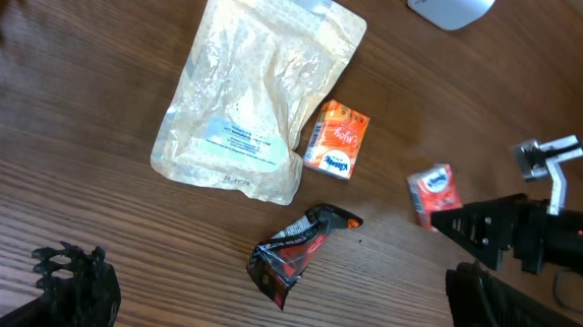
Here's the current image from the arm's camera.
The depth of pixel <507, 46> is 495 millimetres.
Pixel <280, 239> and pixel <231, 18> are 224 millimetres apart.
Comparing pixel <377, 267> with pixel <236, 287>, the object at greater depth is pixel <377, 267>.
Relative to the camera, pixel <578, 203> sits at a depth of 583 millimetres.
